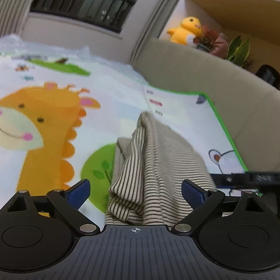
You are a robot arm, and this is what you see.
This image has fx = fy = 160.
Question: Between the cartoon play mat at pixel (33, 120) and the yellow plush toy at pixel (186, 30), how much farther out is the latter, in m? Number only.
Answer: 0.787

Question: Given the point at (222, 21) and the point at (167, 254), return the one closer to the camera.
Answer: point at (167, 254)

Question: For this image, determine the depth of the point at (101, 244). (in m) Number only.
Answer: 0.050

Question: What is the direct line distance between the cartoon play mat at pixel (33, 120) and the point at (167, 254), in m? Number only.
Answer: 0.291

